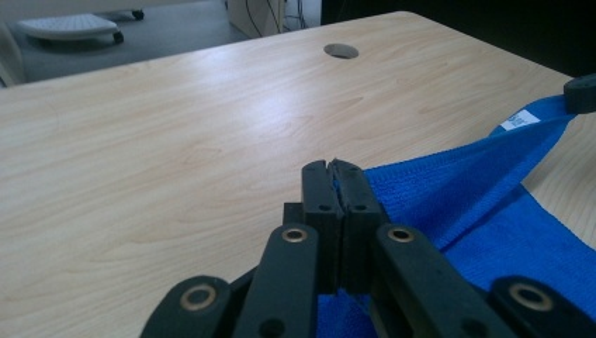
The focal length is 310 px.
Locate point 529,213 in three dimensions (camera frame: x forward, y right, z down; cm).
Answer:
(23.7, 18.1, 3.5)

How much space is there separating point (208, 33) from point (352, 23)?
155.2 centimetres

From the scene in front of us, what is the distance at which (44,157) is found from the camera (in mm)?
237

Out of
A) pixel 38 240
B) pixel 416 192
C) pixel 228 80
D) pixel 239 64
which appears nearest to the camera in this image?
pixel 416 192

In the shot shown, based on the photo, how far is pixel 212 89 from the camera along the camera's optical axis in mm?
327

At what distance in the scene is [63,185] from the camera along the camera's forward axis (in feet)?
0.719

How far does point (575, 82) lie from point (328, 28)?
0.336 meters

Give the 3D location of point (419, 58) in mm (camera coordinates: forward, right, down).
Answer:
(430, 171, -156)

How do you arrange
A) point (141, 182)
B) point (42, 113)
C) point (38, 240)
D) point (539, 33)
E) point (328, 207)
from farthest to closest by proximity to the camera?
point (539, 33), point (42, 113), point (141, 182), point (38, 240), point (328, 207)

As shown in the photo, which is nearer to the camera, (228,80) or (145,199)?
(145,199)

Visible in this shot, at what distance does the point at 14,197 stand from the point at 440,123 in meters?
0.367

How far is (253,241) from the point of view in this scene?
0.658 feet

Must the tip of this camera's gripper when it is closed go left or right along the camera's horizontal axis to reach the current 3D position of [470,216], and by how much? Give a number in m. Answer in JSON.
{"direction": "right", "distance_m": 0.108}

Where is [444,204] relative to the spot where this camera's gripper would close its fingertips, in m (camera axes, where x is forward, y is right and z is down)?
(0.073, 0.080, 0.015)

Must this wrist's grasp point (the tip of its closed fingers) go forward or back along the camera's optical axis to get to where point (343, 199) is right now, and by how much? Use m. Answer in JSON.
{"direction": "back", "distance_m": 0.028}

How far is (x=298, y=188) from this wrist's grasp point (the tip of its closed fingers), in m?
0.124

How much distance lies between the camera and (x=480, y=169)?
0.193 m

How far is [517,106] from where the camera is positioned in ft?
1.180

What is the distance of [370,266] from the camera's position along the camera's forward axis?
0.079 m

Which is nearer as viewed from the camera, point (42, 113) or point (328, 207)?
point (328, 207)

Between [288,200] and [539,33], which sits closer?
[288,200]

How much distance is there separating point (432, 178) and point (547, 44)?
107.6cm

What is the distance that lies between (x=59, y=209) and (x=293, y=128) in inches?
7.47

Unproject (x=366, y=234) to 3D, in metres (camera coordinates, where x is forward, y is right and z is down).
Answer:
(0.079, 0.017, 0.017)

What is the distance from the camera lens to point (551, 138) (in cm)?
22.3

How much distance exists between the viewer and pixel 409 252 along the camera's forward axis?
0.214ft

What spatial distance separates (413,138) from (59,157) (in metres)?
0.306
